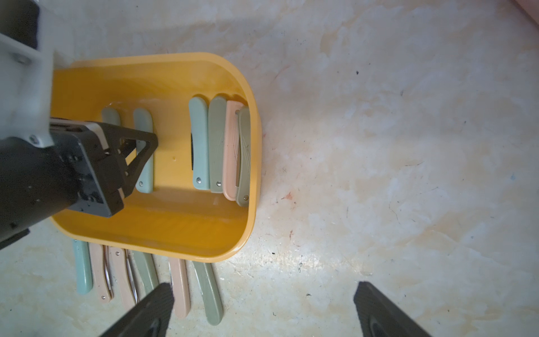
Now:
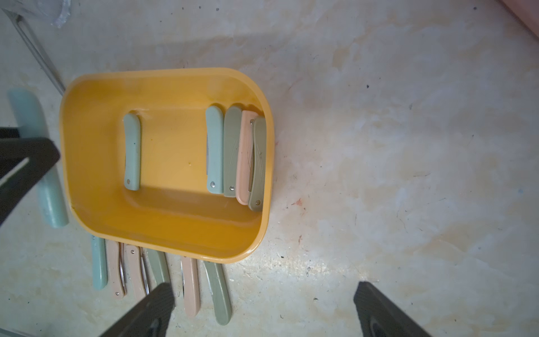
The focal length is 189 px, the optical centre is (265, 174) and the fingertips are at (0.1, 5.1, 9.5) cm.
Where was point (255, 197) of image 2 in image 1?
[243, 192]
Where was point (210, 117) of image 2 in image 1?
[194, 109]
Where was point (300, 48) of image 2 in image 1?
[286, 33]
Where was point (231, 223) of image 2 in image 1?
[220, 220]
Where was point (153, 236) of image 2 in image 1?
[138, 237]
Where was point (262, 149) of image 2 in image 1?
[248, 142]
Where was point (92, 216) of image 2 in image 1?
[73, 218]
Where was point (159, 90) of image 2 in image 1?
[138, 80]
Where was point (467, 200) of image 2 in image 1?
[460, 189]
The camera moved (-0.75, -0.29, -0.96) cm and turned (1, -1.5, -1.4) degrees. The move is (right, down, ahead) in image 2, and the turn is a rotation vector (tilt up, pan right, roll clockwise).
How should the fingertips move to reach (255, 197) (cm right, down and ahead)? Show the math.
Match in image 1: (243, 192)
Lens distortion: small
With the camera's turn undone = (243, 192) rotated by (-1, 1.5, 1.4) degrees = (247, 195)
Shift in x = 247 - 255 = -8 px, too small to triangulate
Depth ≈ 21.5 cm
Right of the camera ≈ -1.2 cm
Down from the camera ≈ 2.4 cm
Offset = (right, down, depth) - fingertips = (-1.2, 2.4, 21.5) - (0.1, 5.1, 9.5) = (-1.3, -2.7, 12.0) cm
Is that point where the fingertips would close? no
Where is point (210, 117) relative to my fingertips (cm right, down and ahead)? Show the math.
Match in image 1: (194, 109)
Lens distortion: small
With the camera's turn undone = (194, 109) rotated by (-1, 1.5, 1.4) degrees = (202, 112)
Shift in x = 202 - 210 = -8 px, too small to triangulate
Depth ≈ 22.1 cm
Right of the camera ≈ -6.5 cm
Down from the camera ≈ -6.2 cm
Offset = (right, down, depth) - fingertips = (-6.5, -6.2, 22.1) - (0.1, 5.1, 9.5) = (-6.6, -11.3, 12.6) cm
Is that point where the fingertips would close? no
